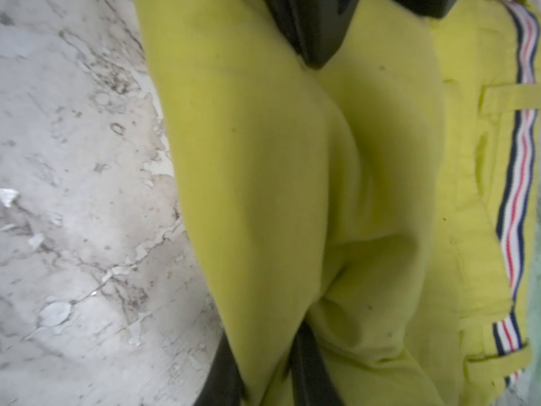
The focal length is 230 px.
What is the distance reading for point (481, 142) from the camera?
0.479 ft

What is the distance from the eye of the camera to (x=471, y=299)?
15.7 centimetres

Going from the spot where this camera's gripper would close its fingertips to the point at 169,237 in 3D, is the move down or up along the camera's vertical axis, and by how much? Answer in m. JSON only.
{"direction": "up", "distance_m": 0.036}

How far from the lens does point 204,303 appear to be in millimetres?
112

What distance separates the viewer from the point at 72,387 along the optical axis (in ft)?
0.302

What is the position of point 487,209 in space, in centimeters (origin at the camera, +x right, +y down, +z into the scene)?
(13.9, 0.4, 15.4)

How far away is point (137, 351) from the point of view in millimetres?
101

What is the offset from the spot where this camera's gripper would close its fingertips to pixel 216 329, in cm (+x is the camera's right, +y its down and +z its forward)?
(-2.3, 1.0, 2.1)

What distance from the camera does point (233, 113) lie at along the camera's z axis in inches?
2.93

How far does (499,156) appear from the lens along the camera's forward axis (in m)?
0.149

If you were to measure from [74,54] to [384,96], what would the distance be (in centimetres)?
11.8

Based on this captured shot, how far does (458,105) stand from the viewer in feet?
0.436

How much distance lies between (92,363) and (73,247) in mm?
49

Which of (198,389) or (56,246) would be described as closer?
(56,246)

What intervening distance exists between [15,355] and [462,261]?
0.234 metres

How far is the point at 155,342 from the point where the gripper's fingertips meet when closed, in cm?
5.1

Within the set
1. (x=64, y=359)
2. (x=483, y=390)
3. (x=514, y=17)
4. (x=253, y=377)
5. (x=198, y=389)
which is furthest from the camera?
(x=483, y=390)

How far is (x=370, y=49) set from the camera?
8.9cm

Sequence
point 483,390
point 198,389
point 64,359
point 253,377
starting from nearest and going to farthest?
point 253,377
point 64,359
point 198,389
point 483,390

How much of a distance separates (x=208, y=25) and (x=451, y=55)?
13.5cm

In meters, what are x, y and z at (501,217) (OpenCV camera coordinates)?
(0.151, 0.009, 0.157)

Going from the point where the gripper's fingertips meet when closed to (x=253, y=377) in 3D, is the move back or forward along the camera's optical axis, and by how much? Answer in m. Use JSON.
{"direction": "back", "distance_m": 0.026}

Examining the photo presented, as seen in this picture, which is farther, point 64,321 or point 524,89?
point 524,89

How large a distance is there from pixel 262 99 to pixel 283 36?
2.3 cm

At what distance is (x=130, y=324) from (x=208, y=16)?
11.8 centimetres

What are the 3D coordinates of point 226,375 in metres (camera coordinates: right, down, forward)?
(-0.013, 0.045, 0.063)

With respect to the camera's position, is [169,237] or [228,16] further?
[169,237]
